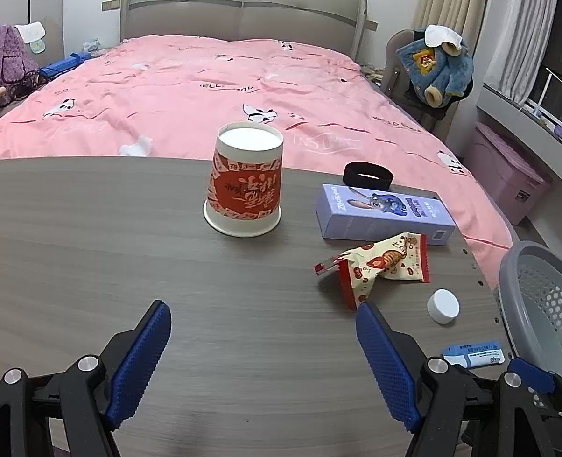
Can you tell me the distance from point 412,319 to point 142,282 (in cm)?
22.0

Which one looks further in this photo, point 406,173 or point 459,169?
point 459,169

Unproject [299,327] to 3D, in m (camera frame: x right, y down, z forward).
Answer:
(0.014, 0.070, 0.195)

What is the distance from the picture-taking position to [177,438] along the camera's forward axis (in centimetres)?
12.5

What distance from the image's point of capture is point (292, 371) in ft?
0.560

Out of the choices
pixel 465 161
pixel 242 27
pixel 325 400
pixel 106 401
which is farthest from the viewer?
pixel 465 161

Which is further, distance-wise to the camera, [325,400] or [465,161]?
[465,161]

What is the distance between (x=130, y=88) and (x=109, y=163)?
22.78 inches

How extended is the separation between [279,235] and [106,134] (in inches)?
18.20

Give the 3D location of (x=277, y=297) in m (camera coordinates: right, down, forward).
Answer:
(-0.002, 0.051, 0.211)

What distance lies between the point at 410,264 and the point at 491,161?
1966mm

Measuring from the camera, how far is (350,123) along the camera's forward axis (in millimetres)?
597

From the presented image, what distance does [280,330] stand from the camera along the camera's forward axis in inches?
7.54

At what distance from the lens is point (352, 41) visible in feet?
6.184

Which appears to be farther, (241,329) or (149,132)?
(149,132)

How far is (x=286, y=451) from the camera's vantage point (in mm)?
131

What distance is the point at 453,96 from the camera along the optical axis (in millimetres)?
1256

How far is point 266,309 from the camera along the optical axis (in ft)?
0.663

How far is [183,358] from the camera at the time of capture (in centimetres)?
16.3

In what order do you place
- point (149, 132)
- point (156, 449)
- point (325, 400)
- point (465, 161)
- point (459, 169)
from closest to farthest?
point (156, 449)
point (325, 400)
point (149, 132)
point (459, 169)
point (465, 161)

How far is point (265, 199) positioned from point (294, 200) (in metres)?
0.071

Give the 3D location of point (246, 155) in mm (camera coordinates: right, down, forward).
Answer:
(-25, -53, 205)

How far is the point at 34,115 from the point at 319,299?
874 mm
